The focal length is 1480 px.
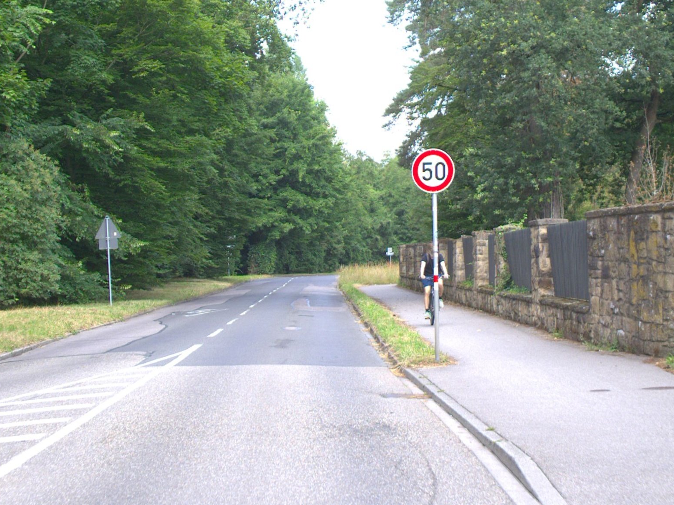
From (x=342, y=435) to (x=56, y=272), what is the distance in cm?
3106

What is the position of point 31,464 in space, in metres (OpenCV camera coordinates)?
(-2.10, 1.45, 10.16)

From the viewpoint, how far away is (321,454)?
10758 millimetres

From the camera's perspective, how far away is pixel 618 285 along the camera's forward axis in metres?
21.4

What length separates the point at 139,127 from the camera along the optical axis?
50.9m

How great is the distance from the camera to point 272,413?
13832 mm

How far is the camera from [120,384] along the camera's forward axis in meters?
17.2

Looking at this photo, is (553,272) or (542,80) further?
(542,80)

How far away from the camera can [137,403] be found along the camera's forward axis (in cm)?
1467

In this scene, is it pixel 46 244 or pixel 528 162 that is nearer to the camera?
pixel 46 244

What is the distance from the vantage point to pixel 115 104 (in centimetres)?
5481

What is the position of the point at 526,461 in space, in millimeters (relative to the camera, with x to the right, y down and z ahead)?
(1288, 1410, 10112)

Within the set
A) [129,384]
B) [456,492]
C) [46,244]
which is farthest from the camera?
[46,244]

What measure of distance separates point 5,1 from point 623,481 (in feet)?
115

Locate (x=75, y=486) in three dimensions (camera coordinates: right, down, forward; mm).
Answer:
(-1605, 1425, 9071)

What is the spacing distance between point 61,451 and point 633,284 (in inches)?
457

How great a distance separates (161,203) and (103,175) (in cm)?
245

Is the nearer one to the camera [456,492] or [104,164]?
[456,492]

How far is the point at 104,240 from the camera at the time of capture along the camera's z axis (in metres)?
51.1

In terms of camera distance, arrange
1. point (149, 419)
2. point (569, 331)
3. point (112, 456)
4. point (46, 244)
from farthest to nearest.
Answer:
1. point (46, 244)
2. point (569, 331)
3. point (149, 419)
4. point (112, 456)

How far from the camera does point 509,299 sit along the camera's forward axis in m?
34.4

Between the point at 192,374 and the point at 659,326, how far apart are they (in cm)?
617

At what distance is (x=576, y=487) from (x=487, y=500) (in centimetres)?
64
